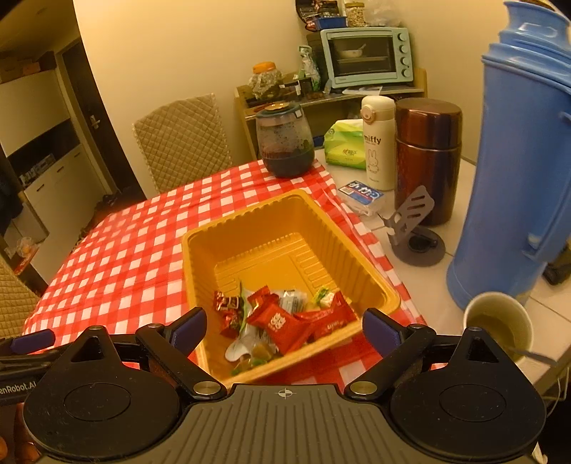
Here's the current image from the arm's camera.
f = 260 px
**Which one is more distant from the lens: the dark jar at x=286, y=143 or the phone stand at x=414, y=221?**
the dark jar

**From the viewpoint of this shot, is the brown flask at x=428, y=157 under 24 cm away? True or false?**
false

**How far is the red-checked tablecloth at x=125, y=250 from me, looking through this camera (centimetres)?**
54.6 cm

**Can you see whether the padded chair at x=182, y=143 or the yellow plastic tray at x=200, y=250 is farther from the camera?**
the padded chair

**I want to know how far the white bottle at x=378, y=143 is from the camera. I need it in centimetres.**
43.8 cm

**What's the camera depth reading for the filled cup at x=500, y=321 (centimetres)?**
21.5 cm

